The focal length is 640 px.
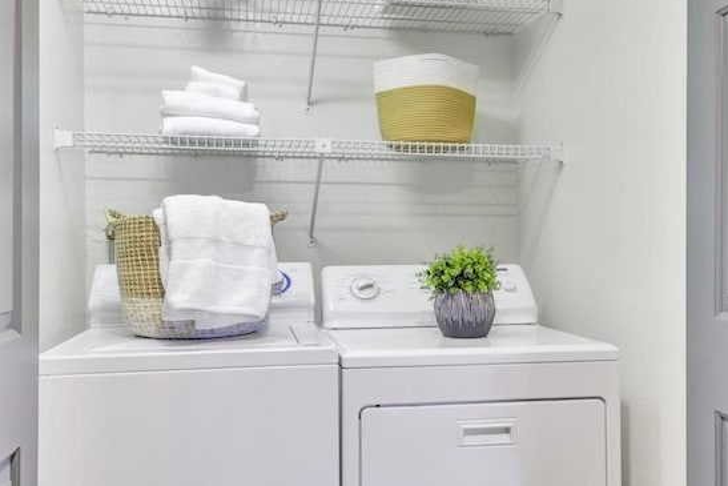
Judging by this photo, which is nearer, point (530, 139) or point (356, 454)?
point (356, 454)

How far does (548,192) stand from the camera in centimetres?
210

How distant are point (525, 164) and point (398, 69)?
64cm

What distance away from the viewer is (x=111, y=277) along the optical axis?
74.2 inches

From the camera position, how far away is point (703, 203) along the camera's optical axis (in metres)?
1.27

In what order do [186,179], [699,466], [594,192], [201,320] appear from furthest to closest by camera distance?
[186,179], [594,192], [201,320], [699,466]

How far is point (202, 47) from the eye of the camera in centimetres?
216

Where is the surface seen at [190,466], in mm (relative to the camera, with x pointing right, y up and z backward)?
(-369, -477, -1375)

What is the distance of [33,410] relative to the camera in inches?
45.1

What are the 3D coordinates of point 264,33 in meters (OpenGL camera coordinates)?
(-0.34, 0.70, -2.19)

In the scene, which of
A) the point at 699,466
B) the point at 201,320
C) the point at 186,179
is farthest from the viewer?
the point at 186,179

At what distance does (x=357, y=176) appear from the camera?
225 cm

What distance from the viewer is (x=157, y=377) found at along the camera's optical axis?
4.52 feet

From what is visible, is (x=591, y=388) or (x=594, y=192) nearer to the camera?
(x=591, y=388)

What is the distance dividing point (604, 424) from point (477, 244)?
3.06 ft

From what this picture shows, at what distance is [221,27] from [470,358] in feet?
4.61

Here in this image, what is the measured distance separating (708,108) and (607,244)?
54 cm

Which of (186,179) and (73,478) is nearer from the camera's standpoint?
(73,478)

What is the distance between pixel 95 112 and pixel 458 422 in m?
1.50

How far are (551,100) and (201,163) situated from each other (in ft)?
3.81

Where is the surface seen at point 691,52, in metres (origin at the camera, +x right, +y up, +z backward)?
(0.67, 0.39, -1.31)

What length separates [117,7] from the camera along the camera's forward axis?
208 centimetres

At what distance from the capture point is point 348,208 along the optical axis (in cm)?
224
